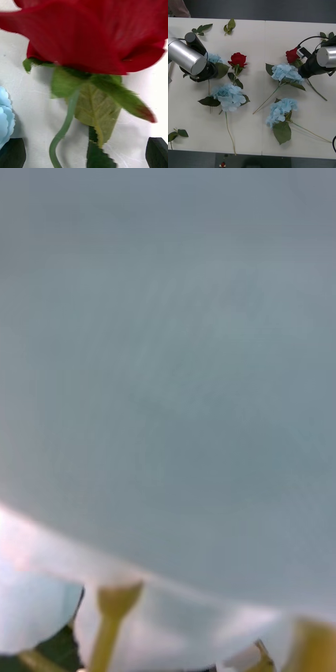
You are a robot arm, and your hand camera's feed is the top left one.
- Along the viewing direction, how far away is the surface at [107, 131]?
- about 11.0 cm
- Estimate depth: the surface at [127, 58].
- about 6.2 cm
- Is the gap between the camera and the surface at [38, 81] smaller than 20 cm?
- yes
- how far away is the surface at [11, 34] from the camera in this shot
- about 9.7 cm
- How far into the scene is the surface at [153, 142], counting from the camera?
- about 9.4 cm
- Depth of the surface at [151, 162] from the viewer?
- about 9.6 cm
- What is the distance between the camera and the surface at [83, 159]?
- about 11.7 cm
